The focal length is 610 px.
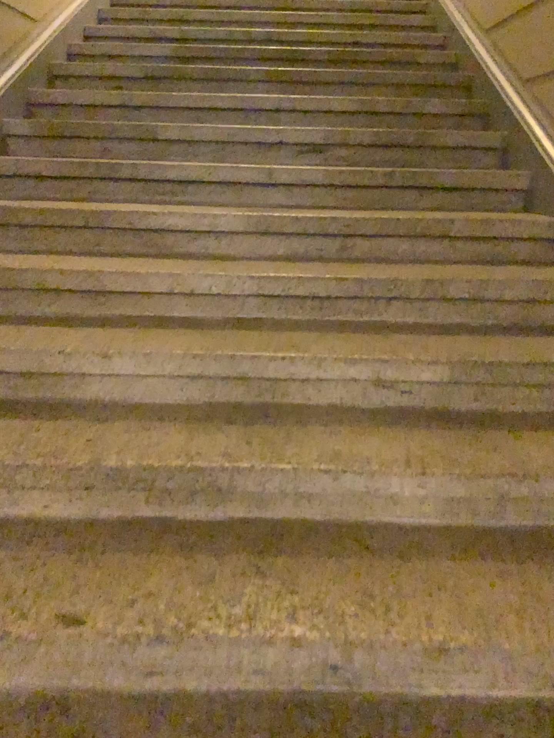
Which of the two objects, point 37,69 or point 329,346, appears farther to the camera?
point 37,69

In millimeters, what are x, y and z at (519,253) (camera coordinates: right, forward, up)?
(806, 2016, 355)

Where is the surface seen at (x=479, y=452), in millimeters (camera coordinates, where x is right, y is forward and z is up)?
(477, 1431, -216)

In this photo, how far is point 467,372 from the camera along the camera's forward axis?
162 cm

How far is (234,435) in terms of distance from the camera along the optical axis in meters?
1.49

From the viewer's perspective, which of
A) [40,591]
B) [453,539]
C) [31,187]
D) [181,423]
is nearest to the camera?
[40,591]

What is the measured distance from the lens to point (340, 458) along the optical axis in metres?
1.39

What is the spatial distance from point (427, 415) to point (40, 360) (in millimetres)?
1036

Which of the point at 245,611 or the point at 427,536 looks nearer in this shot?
the point at 245,611

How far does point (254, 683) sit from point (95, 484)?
0.55 metres

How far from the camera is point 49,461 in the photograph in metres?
1.36

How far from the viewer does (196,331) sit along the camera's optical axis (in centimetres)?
176

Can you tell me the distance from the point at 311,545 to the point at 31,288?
1.19 m

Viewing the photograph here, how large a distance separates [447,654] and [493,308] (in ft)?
3.61

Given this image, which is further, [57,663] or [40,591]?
[40,591]

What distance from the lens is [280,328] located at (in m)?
1.80

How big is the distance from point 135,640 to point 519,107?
238 centimetres

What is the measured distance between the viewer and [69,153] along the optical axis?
251 cm

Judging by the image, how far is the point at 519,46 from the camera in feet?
8.43

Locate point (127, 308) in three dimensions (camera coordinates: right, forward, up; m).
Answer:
(-0.45, 1.84, 0.16)

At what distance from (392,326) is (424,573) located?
82cm

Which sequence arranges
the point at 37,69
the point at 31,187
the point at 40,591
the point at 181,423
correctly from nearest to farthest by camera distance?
the point at 40,591, the point at 181,423, the point at 31,187, the point at 37,69

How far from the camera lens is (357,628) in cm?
108
